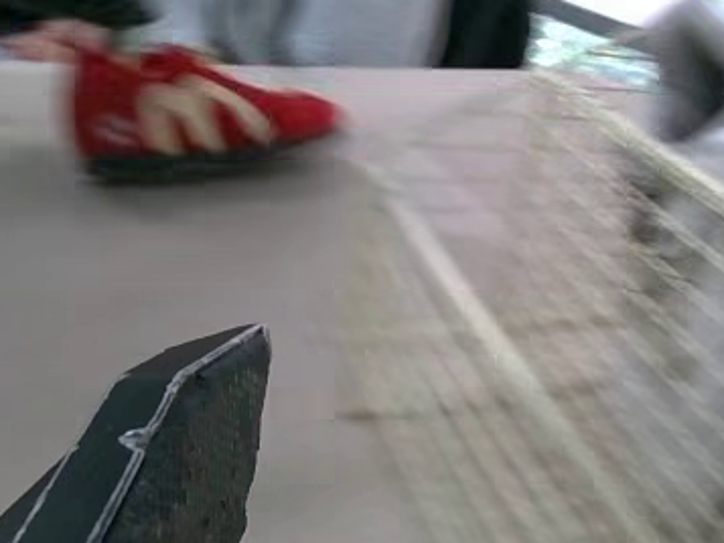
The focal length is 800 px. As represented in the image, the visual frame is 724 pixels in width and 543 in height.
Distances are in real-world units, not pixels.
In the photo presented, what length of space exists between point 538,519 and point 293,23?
692mm

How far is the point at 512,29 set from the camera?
0.899 m

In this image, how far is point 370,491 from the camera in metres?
0.277

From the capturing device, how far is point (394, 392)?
12.69 inches

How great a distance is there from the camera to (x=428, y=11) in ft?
2.654

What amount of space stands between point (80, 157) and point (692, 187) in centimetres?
32.9

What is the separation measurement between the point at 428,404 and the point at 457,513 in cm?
5.6

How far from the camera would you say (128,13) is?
1.255 ft

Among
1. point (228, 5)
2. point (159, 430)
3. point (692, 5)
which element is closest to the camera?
point (159, 430)

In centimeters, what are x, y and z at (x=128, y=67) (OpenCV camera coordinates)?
(-11.8, -10.4, 42.1)

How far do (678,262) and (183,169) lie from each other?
29.0 cm

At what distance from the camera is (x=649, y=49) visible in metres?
0.226

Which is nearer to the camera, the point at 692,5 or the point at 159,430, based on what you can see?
the point at 159,430

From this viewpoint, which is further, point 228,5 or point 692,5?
point 228,5

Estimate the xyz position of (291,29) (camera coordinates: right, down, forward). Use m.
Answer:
(-0.074, -0.258, 0.855)

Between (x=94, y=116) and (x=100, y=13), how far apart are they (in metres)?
0.064

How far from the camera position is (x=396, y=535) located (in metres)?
0.261

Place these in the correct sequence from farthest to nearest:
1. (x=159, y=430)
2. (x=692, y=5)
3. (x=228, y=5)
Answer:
(x=228, y=5) > (x=692, y=5) > (x=159, y=430)

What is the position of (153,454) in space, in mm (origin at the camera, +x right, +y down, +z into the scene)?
(-18, 16, 71)

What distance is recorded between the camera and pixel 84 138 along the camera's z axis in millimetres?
428

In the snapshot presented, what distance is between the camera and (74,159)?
1.565 ft
